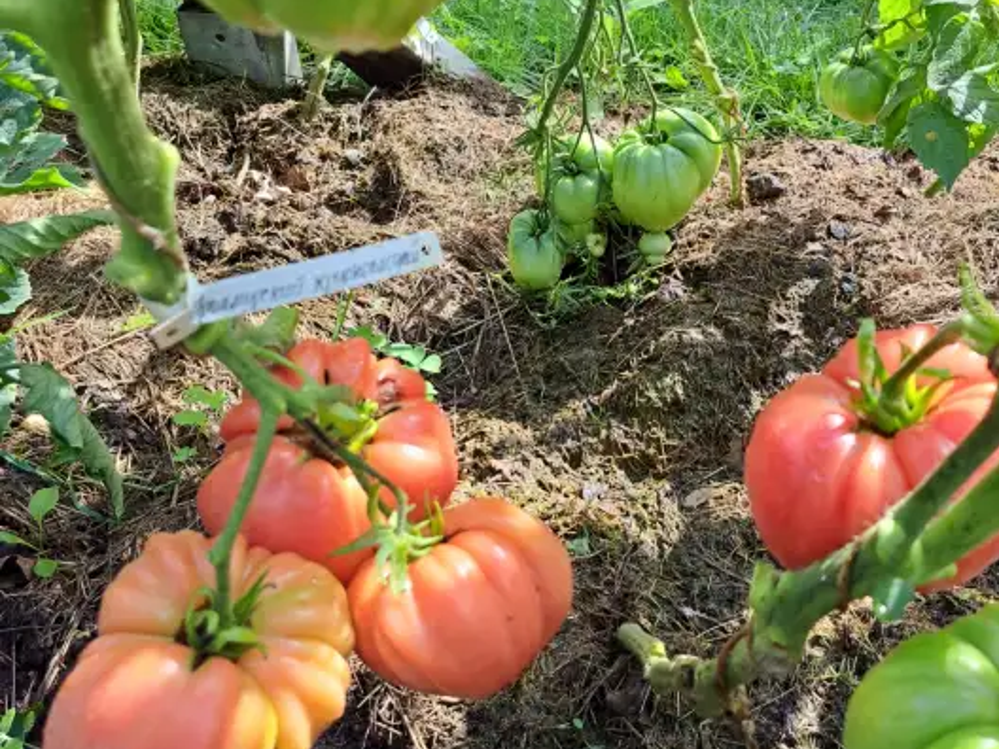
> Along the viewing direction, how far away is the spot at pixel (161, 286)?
59.6 cm
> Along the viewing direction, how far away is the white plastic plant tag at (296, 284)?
62.8 cm
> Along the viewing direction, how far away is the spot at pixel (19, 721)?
83.1 cm
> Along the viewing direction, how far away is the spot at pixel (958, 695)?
60.1 cm
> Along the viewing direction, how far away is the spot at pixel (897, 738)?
60.3 cm
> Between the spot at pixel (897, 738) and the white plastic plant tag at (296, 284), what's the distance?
26.8 cm
